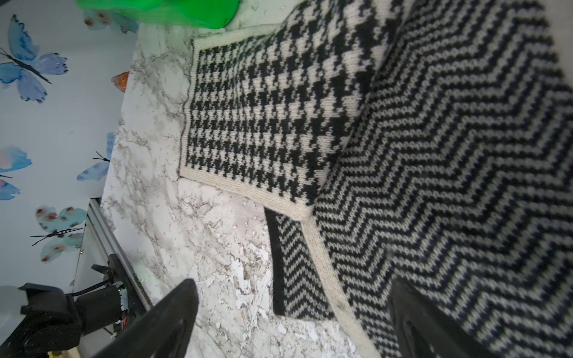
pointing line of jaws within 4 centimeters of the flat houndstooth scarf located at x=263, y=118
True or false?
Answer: false
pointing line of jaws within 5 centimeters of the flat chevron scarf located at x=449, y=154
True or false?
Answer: false
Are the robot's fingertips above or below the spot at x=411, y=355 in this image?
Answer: above
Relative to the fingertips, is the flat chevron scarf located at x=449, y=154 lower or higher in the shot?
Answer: higher
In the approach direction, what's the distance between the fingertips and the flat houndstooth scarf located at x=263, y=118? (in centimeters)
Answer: 14.9 centimeters
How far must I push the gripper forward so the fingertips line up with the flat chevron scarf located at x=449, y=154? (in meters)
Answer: 0.061 meters
